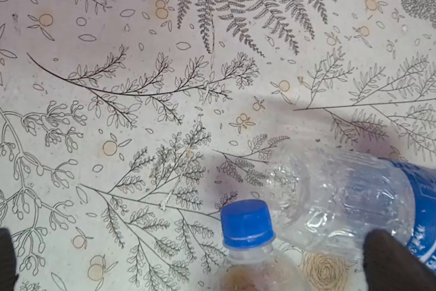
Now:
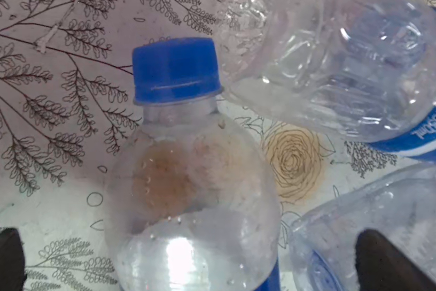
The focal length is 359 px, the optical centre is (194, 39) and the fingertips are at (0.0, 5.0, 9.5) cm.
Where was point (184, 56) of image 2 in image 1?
[252, 219]
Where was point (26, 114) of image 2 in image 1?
[156, 250]
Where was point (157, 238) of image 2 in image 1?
out of view
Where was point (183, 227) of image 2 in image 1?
out of view
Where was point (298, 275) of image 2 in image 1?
out of view
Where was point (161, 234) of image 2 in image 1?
out of view
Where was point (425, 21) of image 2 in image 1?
[395, 187]
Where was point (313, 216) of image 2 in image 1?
out of view
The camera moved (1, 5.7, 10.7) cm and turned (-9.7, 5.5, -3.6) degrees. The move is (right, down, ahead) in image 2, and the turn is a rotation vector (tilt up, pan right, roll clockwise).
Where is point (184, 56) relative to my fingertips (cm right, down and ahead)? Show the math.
Match in image 1: (252, 219)
Lens distortion: small, but non-square pixels can throw off triangulation
Depth by eye ≈ 11.6 cm
Right of the camera = (x − centre x) × depth ÷ focal length = (184 − 194) × 11.6 ÷ 359 = -0.3 cm
Down from the camera = (y − centre y) × depth ÷ focal length = (56 − 39) × 11.6 ÷ 359 = 0.5 cm
From the fingertips = (right, down, depth) − fingertips = (-0.3, 0.5, 11.6) − (0.0, 5.0, 9.5) = (-0.3, -4.5, 2.1) cm
Between the fingers? no
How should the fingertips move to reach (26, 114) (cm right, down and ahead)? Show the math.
Match in image 1: (156, 250)
Lens distortion: small
Without the rotation = (156, 250) rotated by (9.7, -5.5, 3.6) degrees = (114, 174)
Parallax in x = 114 − 26 = 88 px
Pixels from centre = 114 − 194 = -80 px
Depth = (focal length × move right − pixels from centre × move ahead) ÷ parallax = (359 × 1 − (-80) × 10.7) ÷ 88 = (359 − (-856)) ÷ 88 = 1215 ÷ 88 = 13.8 cm
Right of the camera ≈ -6.5 cm
Down from the camera ≈ 2.7 cm
From the fingertips = (right, down, depth) − fingertips = (-6.5, 2.7, 13.8) − (0.0, 5.0, 9.5) = (-6.5, -2.3, 4.3) cm
Between the fingers? no
